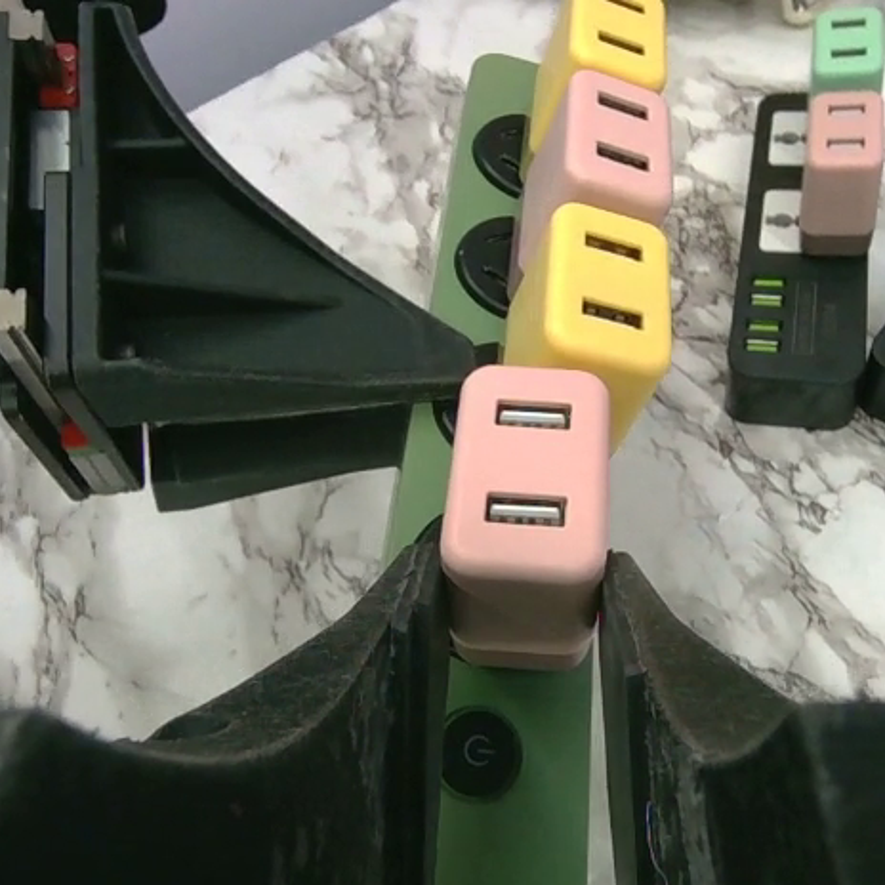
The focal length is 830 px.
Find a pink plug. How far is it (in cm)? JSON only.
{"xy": [523, 548], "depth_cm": 12.2}
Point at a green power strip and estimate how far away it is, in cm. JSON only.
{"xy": [512, 819], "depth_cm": 14.6}
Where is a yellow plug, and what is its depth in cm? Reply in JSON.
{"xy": [592, 306], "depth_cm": 14.4}
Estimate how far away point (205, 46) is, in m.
0.511
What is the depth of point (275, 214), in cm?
18.9
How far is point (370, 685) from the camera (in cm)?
8.5
